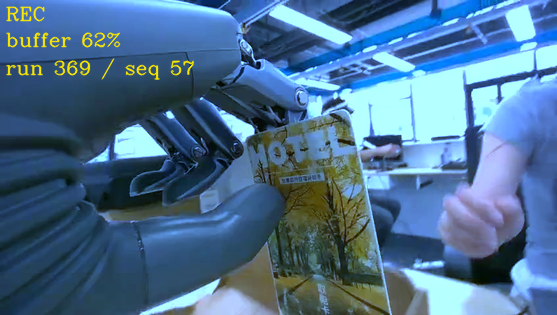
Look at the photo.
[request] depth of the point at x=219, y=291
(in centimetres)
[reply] 28.0
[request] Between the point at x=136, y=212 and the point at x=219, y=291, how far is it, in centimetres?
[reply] 42.9
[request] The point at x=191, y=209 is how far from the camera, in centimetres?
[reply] 71.8
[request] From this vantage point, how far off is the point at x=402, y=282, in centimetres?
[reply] 16.9
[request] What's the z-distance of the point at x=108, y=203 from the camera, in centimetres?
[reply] 61.6
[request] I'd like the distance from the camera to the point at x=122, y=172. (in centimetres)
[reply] 60.7
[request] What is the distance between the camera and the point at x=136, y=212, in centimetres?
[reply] 62.6
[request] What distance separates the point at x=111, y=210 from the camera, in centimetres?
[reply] 61.9
